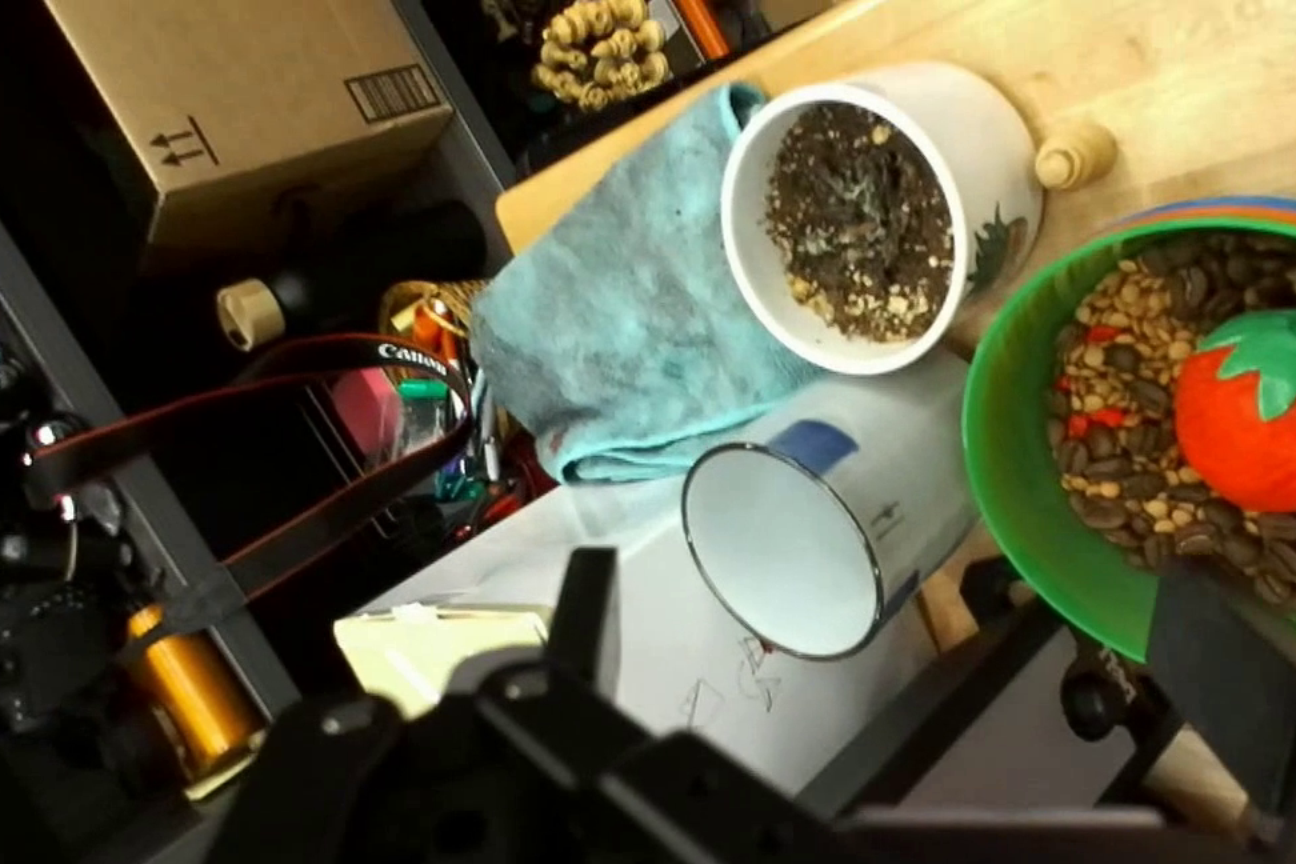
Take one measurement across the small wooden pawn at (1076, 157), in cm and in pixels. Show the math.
True size: about 1.8 cm
Edge pixels: (1060, 124), (1088, 182)
Apparent size = sqrt((1088 - 1060)^2 + (182 - 124)^2) = 64 px
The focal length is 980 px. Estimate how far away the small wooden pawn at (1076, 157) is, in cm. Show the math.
Depth = focal length * true size / apparent size = 980 * 1.8 / 64 = 27.6 cm
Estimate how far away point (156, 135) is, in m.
0.706
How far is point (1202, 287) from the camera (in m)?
0.233
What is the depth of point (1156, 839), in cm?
9.2
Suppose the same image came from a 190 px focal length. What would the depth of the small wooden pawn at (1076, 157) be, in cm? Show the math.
Depth = focal length * true size / apparent size = 190 * 1.8 / 64 = 5.3 cm
